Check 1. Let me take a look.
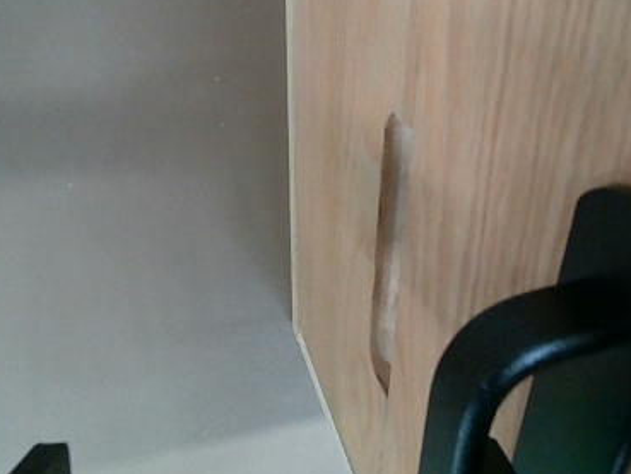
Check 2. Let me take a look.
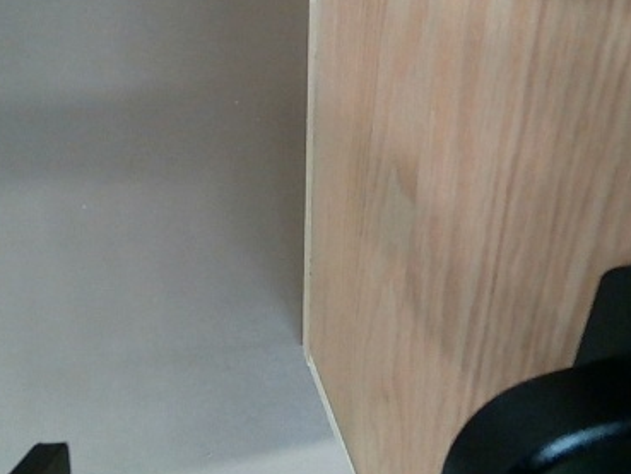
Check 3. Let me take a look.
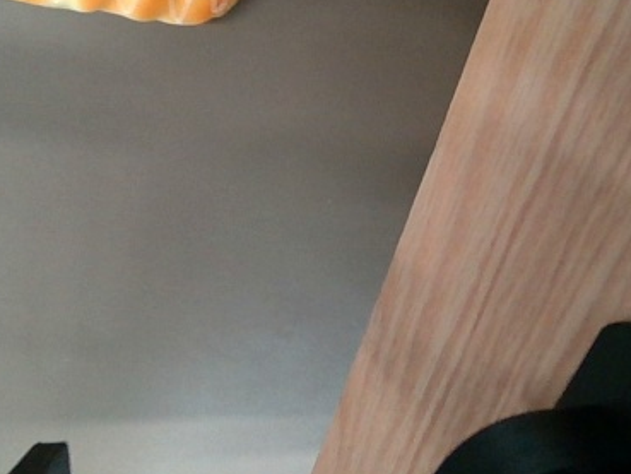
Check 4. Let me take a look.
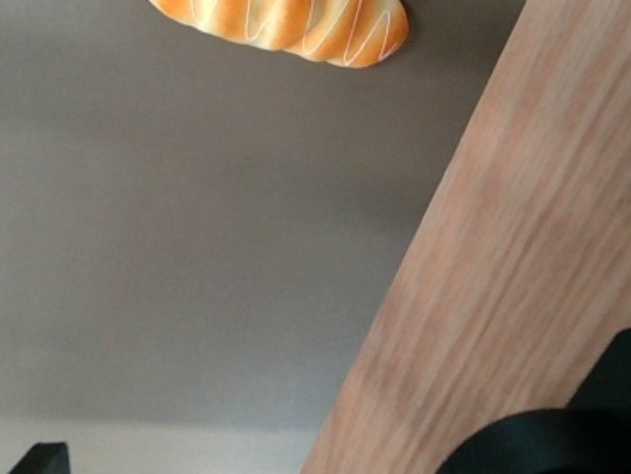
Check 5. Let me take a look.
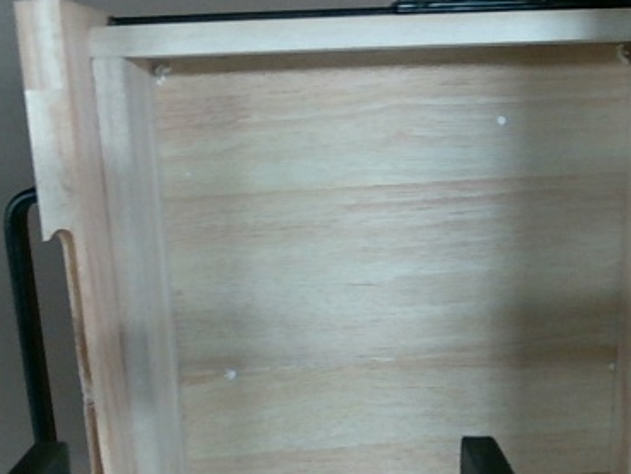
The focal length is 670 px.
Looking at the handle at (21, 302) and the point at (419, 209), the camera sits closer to the handle at (21, 302).
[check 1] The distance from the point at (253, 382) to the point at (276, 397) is 26 mm.
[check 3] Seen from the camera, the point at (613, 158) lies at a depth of 135 mm.
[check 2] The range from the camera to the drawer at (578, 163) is 146 mm.
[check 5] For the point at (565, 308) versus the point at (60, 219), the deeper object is the point at (565, 308).
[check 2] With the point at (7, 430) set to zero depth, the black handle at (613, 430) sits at -302 mm.
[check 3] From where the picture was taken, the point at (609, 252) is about 134 mm away.
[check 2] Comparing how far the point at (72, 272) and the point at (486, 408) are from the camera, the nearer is the point at (486, 408).
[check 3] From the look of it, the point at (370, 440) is 207 mm from the camera.
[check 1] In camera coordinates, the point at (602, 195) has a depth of 122 mm.
